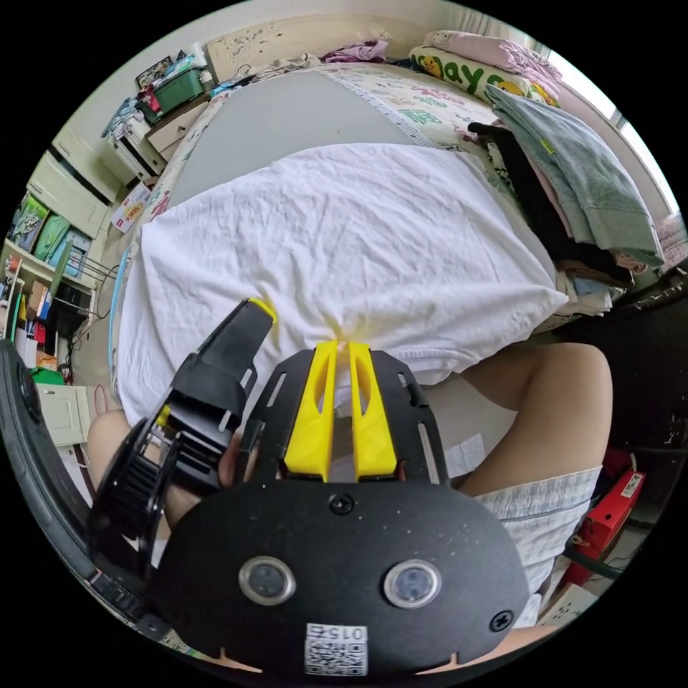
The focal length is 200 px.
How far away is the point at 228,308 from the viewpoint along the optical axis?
19.9 cm

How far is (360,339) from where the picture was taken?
0.666 feet
